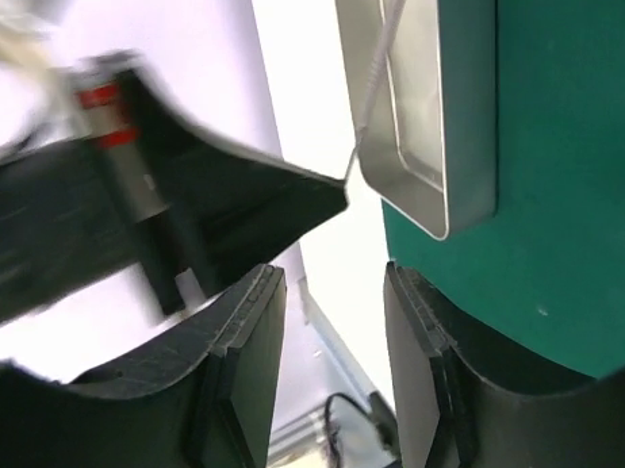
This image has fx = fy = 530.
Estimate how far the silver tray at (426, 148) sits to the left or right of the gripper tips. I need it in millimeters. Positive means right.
54
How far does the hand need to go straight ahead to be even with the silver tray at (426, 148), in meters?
0.133
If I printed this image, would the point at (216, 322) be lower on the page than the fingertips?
yes
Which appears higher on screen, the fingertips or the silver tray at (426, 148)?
the silver tray at (426, 148)
